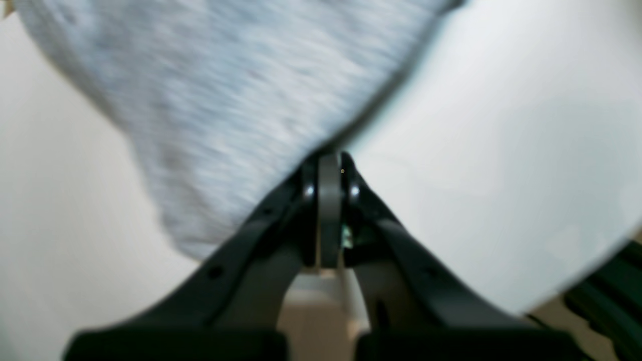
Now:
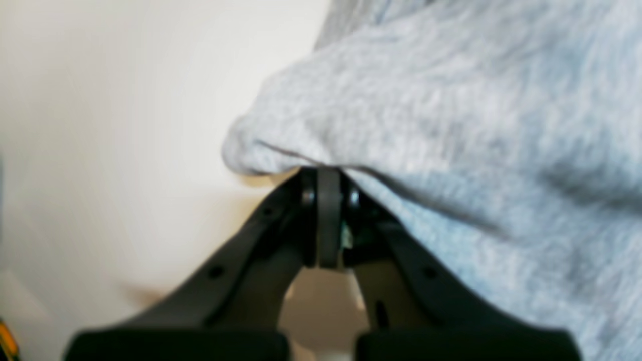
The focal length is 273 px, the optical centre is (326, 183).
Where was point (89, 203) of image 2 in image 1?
out of view
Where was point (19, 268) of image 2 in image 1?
out of view
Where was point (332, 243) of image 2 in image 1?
on the gripper
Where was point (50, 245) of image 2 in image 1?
out of view
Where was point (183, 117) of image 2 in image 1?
out of view
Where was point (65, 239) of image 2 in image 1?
out of view
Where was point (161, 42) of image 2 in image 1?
out of view
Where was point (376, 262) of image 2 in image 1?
on the gripper
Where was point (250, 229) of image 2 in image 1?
on the gripper
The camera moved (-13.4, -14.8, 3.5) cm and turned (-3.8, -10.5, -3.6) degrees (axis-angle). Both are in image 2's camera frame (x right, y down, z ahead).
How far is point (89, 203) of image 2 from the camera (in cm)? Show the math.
In image 1: out of view, so can't triangulate
Depth ≈ 21.0 cm
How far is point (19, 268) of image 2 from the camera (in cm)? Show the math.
In image 1: out of view, so can't triangulate
Depth ≈ 26.3 cm
